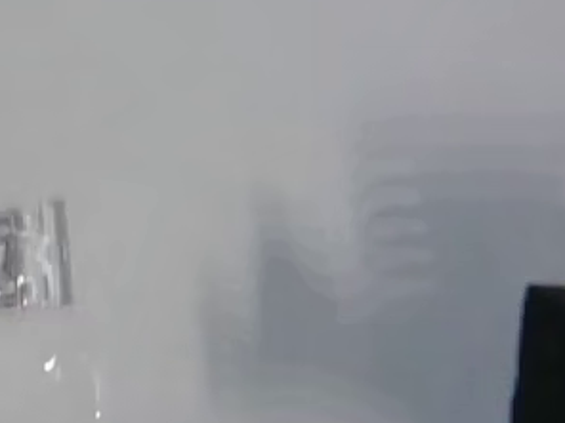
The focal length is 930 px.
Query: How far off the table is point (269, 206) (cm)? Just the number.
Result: 0.0
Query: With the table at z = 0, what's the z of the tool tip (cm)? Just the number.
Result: 20.2
